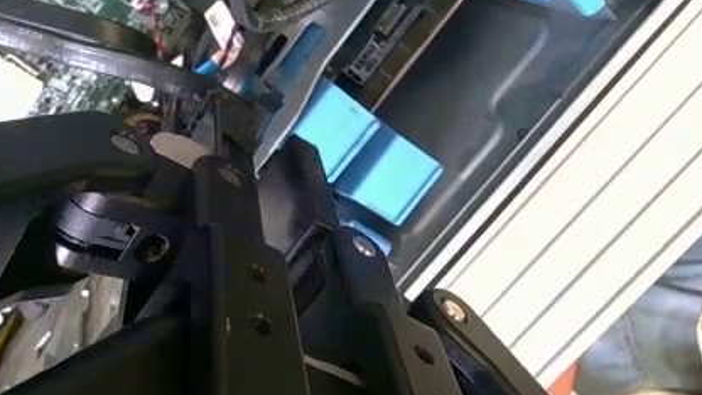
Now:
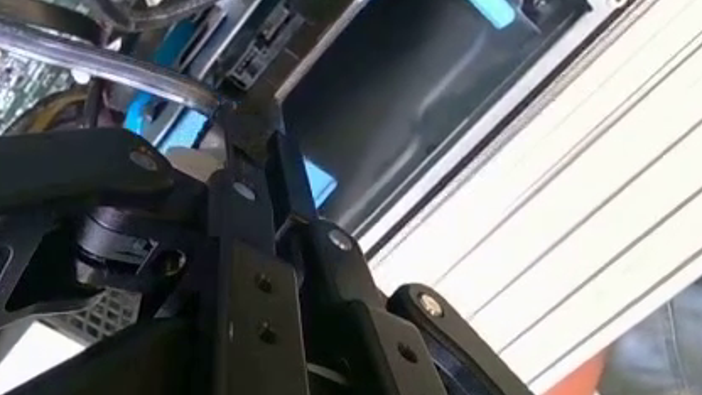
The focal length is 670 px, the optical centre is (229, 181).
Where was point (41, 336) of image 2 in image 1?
hidden
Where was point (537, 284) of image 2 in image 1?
[538, 282]
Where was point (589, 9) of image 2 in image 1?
out of view
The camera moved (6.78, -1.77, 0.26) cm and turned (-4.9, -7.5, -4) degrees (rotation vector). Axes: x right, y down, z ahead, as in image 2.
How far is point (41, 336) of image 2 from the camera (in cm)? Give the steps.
Match in image 1: hidden, so can't triangulate
Depth by eye ≈ 22.7 cm
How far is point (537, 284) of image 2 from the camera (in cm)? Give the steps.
Match in image 1: (538, 282)
Lens distortion: small
With the camera's turn undone = (538, 282) rotated by (4.9, 7.5, 4) degrees = (641, 255)
Parallax in x = 641 - 537 = 104 px
Pixels from centre = 641 - 229 = 412 px
Depth = (focal length · move right - pixels from centre · move ahead) / parallax = (670 · 6.78 - 412 · 0.26) / 104 = (4542.6 - 107.12) / 104 = 4435.48 / 104 = 42.6 cm
